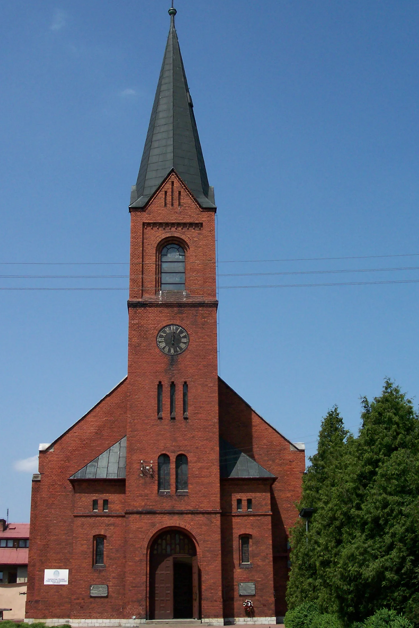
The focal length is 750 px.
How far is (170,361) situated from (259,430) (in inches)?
242

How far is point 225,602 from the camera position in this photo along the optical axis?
106 ft

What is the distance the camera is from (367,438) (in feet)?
79.7

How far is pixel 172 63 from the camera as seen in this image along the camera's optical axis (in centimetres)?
4216

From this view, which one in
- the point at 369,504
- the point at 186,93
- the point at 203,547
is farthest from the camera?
the point at 186,93

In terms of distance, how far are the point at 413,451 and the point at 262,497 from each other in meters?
12.1

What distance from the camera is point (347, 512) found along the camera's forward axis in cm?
2438

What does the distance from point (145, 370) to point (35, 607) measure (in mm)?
11561

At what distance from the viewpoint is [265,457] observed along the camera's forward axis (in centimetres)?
3706

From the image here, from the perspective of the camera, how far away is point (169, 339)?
35.2 meters

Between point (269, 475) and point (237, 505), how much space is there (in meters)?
1.94

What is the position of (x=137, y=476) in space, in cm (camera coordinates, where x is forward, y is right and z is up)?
(3305, -317, -716)

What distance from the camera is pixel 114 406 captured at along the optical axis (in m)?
37.2

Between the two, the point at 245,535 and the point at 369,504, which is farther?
the point at 245,535

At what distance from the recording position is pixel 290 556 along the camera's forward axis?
3109 cm

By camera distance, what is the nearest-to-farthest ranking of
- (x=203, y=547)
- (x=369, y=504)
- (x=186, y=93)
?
(x=369, y=504)
(x=203, y=547)
(x=186, y=93)

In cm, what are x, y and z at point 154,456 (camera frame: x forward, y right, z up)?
(3336, -243, -634)

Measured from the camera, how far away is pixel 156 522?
32398mm

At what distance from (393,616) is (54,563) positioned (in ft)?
60.7

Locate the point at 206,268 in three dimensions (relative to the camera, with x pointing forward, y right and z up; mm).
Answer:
(36342, -151, 2228)

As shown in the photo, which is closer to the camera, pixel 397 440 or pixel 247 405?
pixel 397 440

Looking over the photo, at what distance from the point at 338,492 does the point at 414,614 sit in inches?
202
